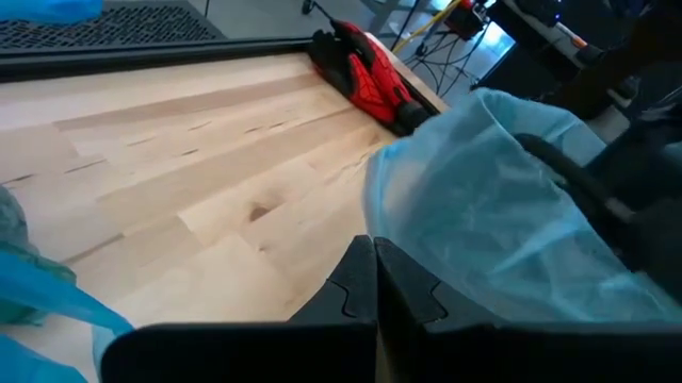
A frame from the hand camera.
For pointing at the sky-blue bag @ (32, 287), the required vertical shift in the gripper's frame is down.
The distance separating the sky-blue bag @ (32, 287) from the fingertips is 0.17 m.
